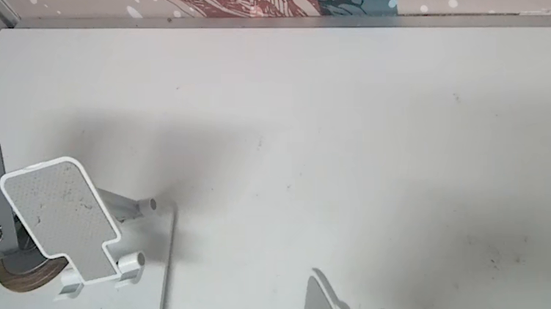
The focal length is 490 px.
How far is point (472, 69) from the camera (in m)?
0.41
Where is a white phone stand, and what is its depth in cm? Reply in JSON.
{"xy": [112, 236], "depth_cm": 35.1}
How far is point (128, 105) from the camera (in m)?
0.54
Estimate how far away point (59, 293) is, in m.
0.39
